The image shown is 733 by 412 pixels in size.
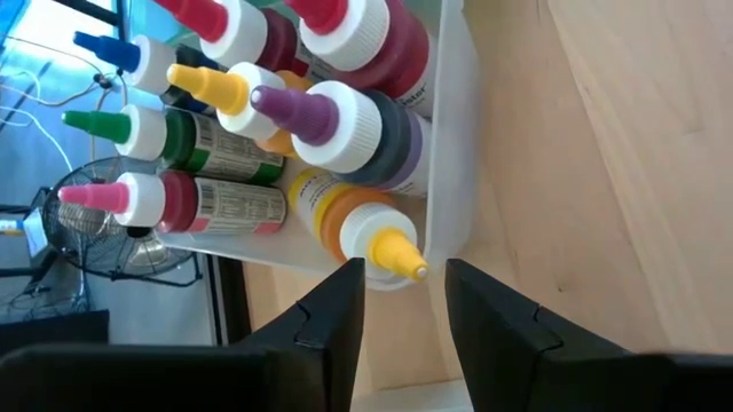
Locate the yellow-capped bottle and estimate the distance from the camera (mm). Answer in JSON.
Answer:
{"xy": [365, 234], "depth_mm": 135}

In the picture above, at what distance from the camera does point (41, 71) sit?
3094mm

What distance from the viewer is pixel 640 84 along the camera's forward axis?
15.0cm

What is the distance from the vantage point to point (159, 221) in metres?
0.197

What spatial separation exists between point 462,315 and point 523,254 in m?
0.095

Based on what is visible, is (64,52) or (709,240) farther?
(64,52)

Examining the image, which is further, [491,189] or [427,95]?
[491,189]

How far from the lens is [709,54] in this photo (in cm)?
13.9

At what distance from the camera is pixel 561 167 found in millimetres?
165

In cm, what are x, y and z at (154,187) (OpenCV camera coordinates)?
(-11.0, -1.2, 18.9)

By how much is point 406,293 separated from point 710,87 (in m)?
0.157

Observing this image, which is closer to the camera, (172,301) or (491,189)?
(491,189)

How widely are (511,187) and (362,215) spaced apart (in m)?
0.080

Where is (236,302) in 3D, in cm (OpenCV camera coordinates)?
(-9.7, 6.8, 27.0)

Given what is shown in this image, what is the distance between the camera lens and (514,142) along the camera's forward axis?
176 millimetres

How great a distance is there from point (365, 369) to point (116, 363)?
196 mm

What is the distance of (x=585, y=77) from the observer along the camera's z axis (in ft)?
0.529

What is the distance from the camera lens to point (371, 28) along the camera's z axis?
0.382ft
